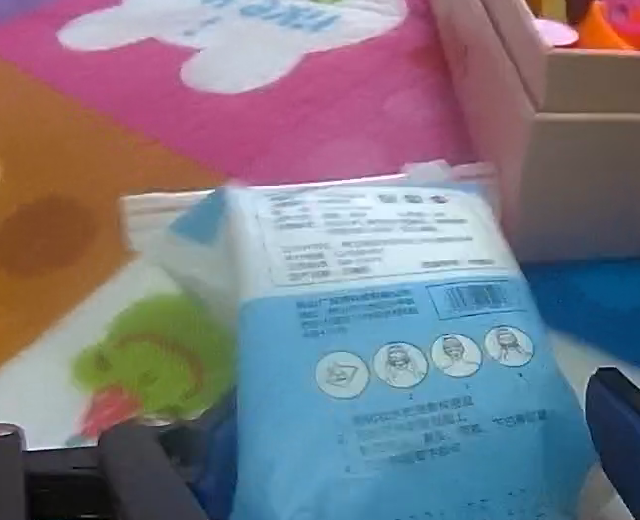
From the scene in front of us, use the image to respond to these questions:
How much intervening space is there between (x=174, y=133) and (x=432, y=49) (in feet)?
0.385

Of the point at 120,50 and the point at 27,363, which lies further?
the point at 120,50

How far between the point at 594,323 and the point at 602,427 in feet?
0.265

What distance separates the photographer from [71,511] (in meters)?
0.092

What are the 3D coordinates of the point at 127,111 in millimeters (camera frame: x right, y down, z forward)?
(-77, -57, 282)

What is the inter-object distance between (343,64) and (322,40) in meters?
0.024

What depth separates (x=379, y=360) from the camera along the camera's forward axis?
0.401 feet

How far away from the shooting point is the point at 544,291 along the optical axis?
0.661 ft

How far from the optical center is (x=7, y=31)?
342 millimetres

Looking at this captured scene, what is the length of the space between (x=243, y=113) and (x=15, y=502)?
0.214 metres

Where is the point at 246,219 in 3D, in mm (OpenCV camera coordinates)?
(-14, -8, 142)

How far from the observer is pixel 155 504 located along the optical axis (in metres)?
0.082

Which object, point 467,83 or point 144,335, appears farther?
point 467,83

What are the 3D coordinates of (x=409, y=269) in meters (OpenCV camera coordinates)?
(0.016, 0.002, 0.134)

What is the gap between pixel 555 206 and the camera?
0.193 m

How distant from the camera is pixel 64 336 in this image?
20.1 centimetres

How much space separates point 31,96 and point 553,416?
0.257 m

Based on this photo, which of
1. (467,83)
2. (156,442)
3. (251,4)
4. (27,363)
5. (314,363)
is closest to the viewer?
(156,442)

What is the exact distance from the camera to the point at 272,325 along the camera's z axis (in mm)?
126

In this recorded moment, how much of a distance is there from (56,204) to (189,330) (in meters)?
0.077

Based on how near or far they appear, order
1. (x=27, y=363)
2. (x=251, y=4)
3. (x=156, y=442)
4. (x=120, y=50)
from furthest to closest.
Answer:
(x=251, y=4) > (x=120, y=50) > (x=27, y=363) > (x=156, y=442)

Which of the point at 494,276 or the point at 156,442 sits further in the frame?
the point at 494,276

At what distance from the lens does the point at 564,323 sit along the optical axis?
0.632ft
